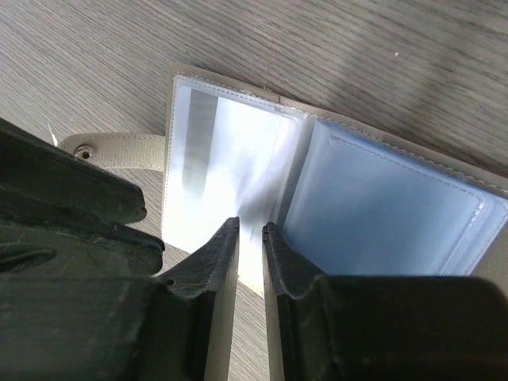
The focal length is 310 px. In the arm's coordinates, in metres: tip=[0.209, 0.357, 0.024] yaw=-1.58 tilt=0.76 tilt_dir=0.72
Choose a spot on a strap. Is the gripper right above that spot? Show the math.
Strap: at (140, 151)
Where the gripper would land: (250, 227)
Error right in the picture ≈ -0.069 m
Error up in the picture ≈ 0.029 m
Picture right, in the arm's axes = (cos(yaw), sin(yaw)) = (cos(-1.58), sin(-1.58)) = (-0.009, -1.000)
Picture up, in the arm's axes = (-sin(yaw), cos(yaw)) = (1.000, -0.009)
Move = error right × picture right + error up × picture up = -0.069 × (-0.009, -1.000) + 0.029 × (1.000, -0.009) = (0.030, 0.069) m
Target = tip + move = (0.209, 0.357) + (0.030, 0.069) = (0.239, 0.426) m
Length of the move = √(0.030² + 0.069²) = 0.075 m
Lined up (within 0.02 m)? 0.075 ≥ 0.02, so no
